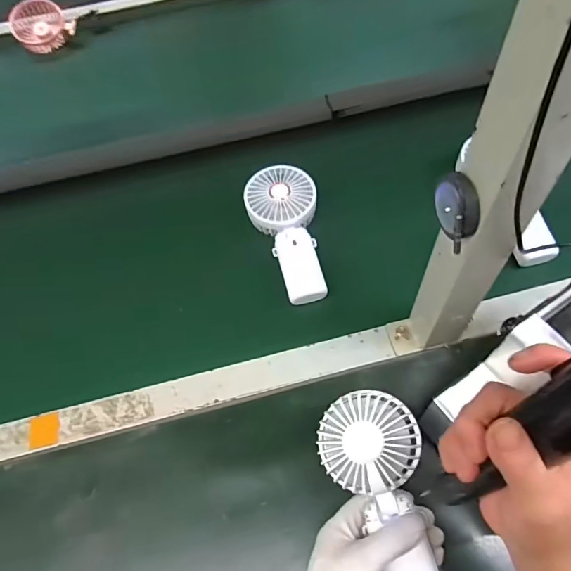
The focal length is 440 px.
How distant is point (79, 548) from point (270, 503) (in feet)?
0.596

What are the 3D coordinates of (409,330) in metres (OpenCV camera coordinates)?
(0.136, 0.051, 0.465)

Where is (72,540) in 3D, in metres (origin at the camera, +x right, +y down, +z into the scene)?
(-0.199, 0.241, 0.390)

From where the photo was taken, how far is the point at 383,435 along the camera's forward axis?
1.126 ft

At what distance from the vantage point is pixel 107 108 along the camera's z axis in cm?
86.8

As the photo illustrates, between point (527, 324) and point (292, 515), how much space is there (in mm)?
267

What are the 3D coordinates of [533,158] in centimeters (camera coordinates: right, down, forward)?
(13.4, -6.7, 23.9)

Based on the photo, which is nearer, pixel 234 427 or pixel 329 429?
pixel 329 429

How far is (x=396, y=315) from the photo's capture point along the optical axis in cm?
47.7

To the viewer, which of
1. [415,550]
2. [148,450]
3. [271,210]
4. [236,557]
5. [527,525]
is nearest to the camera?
[527,525]

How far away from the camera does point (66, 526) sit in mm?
396

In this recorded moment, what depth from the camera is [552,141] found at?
23.6 cm

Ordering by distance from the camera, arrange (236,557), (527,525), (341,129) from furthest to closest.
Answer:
(341,129)
(236,557)
(527,525)

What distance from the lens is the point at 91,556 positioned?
1.247 feet

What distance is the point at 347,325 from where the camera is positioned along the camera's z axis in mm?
487

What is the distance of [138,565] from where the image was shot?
37.0 cm

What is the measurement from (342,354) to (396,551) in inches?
8.10

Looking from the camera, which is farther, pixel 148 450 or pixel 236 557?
pixel 148 450

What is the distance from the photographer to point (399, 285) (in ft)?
1.584

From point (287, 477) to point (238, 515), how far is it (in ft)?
0.189

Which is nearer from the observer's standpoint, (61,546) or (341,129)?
(61,546)

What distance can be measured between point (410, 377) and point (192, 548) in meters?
0.270

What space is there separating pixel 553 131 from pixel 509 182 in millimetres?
33
